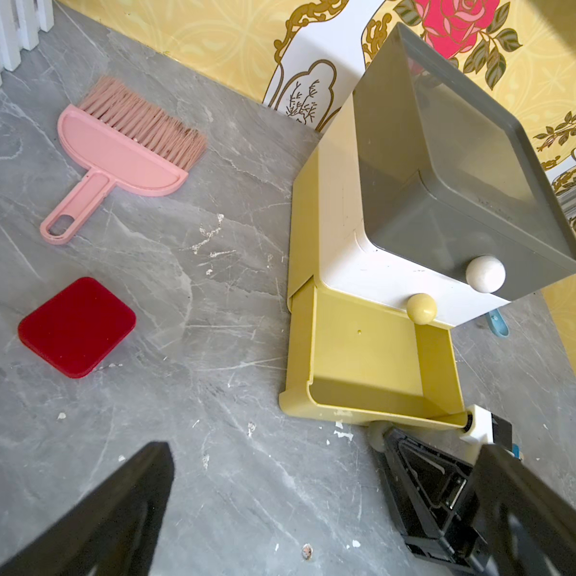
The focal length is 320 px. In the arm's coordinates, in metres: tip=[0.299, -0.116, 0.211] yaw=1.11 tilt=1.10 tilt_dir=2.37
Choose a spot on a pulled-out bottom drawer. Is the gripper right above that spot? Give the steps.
Pulled-out bottom drawer: at (358, 359)
Where the gripper would land: (179, 477)
Gap right in the image ≈ 0.177 m
Gap up in the image ≈ 0.115 m
Image right, in the arm's axes = (cos(yaw), sin(yaw)) = (cos(1.11), sin(1.11)) = (0.445, 0.896)
Image up, in the arm's axes = (-sin(yaw), cos(yaw)) = (-0.896, 0.445)
Move = gap right × image right + gap up × image up = 0.177 × (0.445, 0.896) + 0.115 × (-0.896, 0.445) = (-0.024, 0.210) m
Goal = tip + move = (0.299, -0.116) + (-0.024, 0.210) = (0.275, 0.094) m
Distance to move = √((-0.024)² + 0.210²) = 0.211 m
Lined up (within 0.02 m)? 0.211 ≥ 0.02, so no
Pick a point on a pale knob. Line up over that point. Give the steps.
Pale knob: at (376, 438)
Where the gripper would land: (179, 477)
Gap right in the image ≈ 0.174 m
Gap up in the image ≈ 0.032 m
Image right, in the arm's axes = (cos(yaw), sin(yaw)) = (cos(1.11), sin(1.11)) = (0.445, 0.896)
Image up, in the arm's axes = (-sin(yaw), cos(yaw)) = (-0.896, 0.445)
Move = gap right × image right + gap up × image up = 0.174 × (0.445, 0.896) + 0.032 × (-0.896, 0.445) = (0.049, 0.170) m
Goal = tip + move = (0.299, -0.116) + (0.049, 0.170) = (0.348, 0.054) m
Distance to move = √(0.049² + 0.170²) = 0.177 m
Lined up before the move (within 0.02 m)? 0.177 ≥ 0.02, so no
